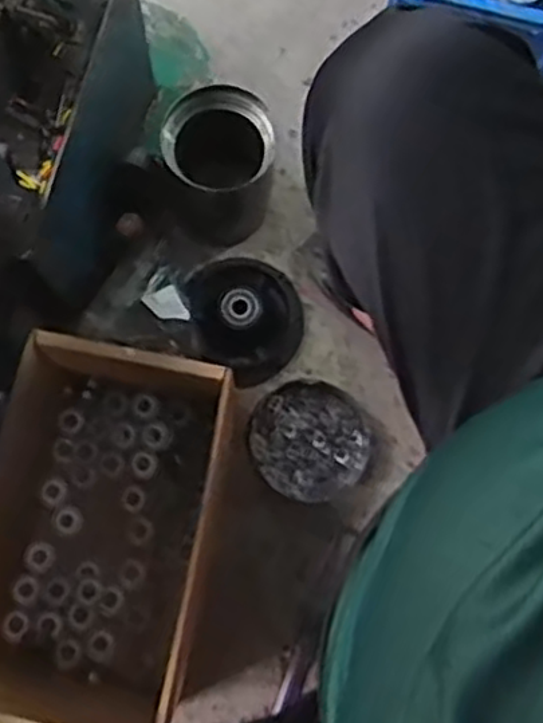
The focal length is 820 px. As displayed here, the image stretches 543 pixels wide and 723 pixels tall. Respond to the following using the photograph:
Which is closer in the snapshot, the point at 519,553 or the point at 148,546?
the point at 519,553

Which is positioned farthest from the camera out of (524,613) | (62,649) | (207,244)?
(207,244)

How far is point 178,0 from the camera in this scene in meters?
1.081

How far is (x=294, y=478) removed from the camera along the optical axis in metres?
0.921

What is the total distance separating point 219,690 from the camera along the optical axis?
0.888 meters

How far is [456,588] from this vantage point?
1.335ft

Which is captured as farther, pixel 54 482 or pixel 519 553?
pixel 54 482

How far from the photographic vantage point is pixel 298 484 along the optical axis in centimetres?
92.0

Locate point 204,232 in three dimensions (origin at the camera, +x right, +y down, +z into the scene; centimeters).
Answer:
(-7.9, -15.1, 94.2)

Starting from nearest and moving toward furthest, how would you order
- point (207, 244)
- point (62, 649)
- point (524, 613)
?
1. point (524, 613)
2. point (62, 649)
3. point (207, 244)

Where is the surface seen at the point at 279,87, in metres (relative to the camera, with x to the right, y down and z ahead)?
(0.011, -0.357, 1.033)

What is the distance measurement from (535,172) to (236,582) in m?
0.584

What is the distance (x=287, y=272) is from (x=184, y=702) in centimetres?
46.5

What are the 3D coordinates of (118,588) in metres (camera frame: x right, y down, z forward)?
(-0.157, 0.225, 0.871)

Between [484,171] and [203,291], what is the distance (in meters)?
0.516

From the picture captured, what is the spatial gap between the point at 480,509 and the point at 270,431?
0.511m

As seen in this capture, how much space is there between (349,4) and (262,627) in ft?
2.493

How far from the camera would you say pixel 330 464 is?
3.036 feet

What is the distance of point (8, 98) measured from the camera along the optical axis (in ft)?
2.358

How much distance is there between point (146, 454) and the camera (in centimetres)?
88.2

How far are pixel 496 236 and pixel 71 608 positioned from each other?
0.600 m

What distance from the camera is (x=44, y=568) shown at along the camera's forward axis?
869 mm
